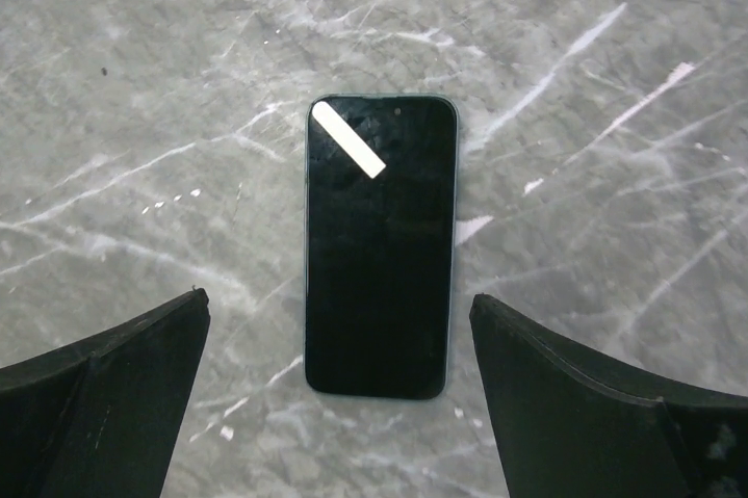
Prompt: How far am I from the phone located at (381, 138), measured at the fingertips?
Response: ~94 mm

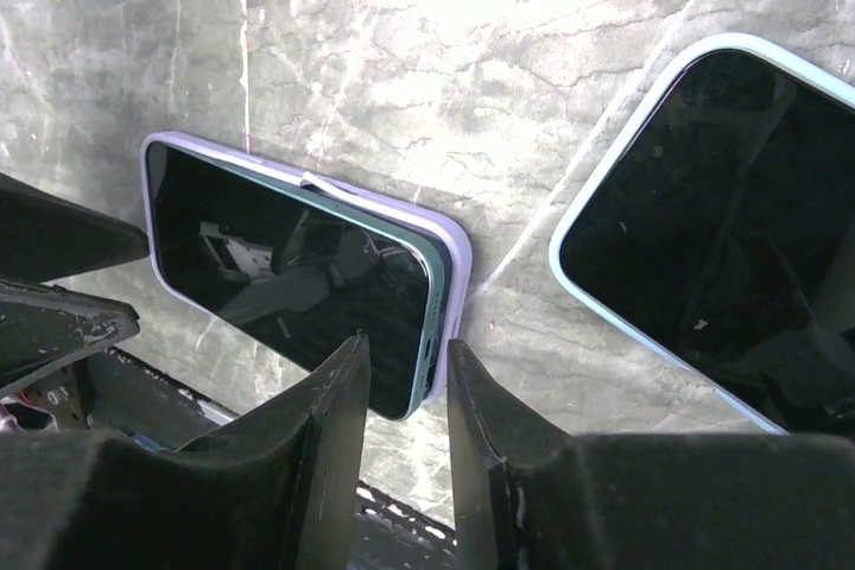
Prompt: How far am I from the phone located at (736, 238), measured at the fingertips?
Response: ~90 mm

